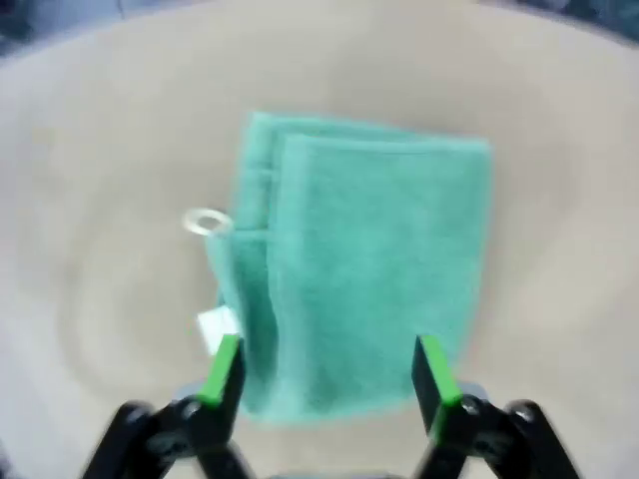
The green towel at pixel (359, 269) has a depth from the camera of twenty-five centimetres.
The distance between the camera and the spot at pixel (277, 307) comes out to twenty-six centimetres.
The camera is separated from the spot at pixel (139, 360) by twenty-nine centimetres.
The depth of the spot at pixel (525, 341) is twenty-seven centimetres.
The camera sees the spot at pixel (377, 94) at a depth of twenty-four centimetres.
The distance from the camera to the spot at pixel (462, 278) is twenty-five centimetres.
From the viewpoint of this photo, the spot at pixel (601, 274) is twenty-five centimetres away.
